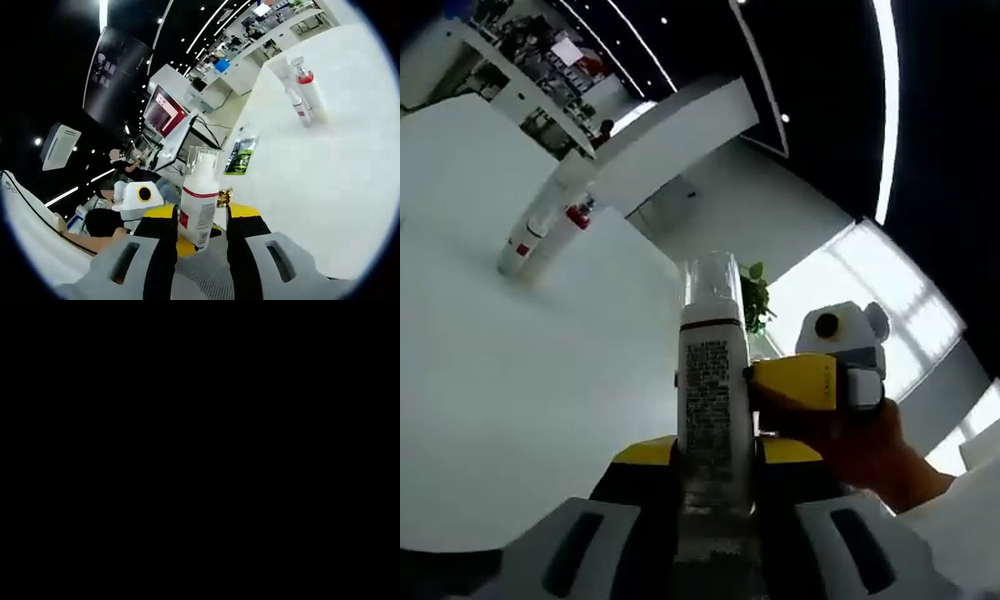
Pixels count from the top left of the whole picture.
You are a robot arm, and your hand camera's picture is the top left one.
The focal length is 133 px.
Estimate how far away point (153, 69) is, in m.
3.95
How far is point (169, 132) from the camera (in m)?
0.79
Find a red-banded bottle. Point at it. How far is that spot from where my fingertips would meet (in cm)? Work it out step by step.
Where the fingertips would meet: pixel (212, 201), depth ~ 12.8 cm
Red-banded bottle: pixel (200, 201), depth ~ 9.9 cm
Forward = object depth - fingertip depth = 9.9 - 12.8 = -2.9 cm
Right of the fingertips ~ -1.2 cm
Down from the fingertips ~ -1.2 cm
Total distance = sqrt(forward**2 + right**2 + down**2) = sqrt((-2.9)**2 + (-1.2)**2 + (-1.2)**2) = 3.4 cm
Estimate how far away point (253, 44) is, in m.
2.12
